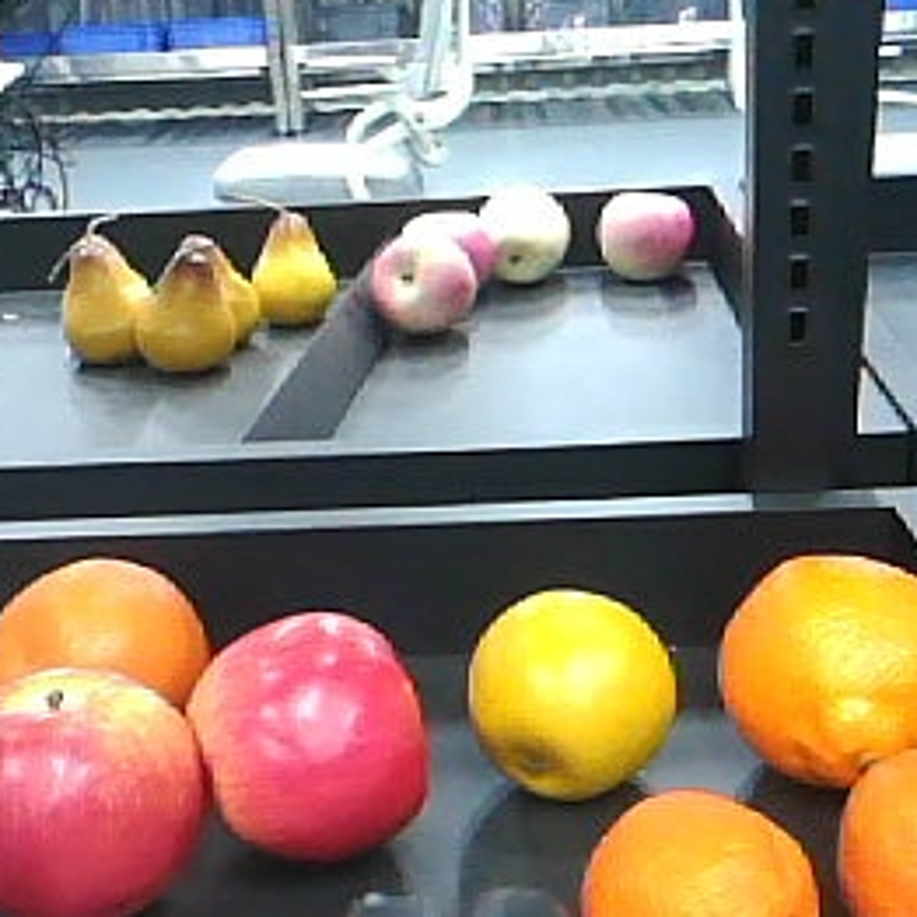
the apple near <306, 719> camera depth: 619 millimeters
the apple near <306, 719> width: 78 millimeters
